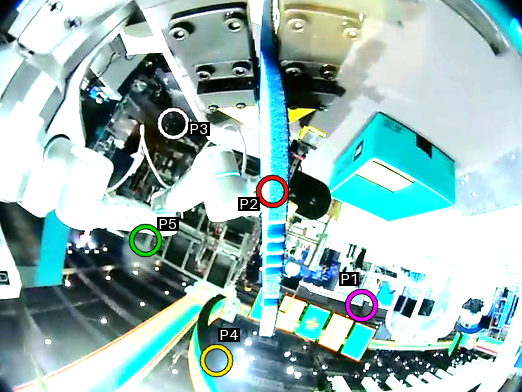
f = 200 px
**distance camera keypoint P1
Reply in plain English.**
Roughly 5.21 metres from the viewpoint.

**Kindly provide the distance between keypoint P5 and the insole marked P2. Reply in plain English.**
Best guess: 2.78 metres.

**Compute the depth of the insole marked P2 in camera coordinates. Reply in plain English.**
Depth: 0.06 metres.

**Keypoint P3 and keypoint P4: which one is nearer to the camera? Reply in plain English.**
Keypoint P3, it seems.

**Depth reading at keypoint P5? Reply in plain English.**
That's 2.30 metres.

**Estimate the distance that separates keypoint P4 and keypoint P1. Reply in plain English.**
4.67 metres or so.

